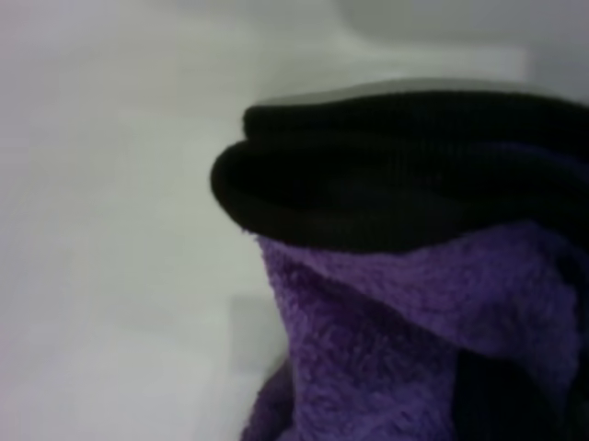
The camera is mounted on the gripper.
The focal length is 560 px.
depth of the spot at (x=357, y=50)
[metres] Roughly is fine. Number only.
0.11
What's the length of the vector from the spot at (x=357, y=50) to the spot at (x=191, y=393)? [metres] Roughly is fine. Number only.
0.09
The spot at (x=26, y=347): how much farther than the spot at (x=231, y=87)? [metres] Roughly is fine. Number only.
0.03
I need to know which is nearer the camera, the spot at (x=183, y=37) or the spot at (x=150, y=378).
spot at (x=183, y=37)
What's the camera's distance to the spot at (x=191, y=393)? [metres] Roughly is fine. Number only.
0.14
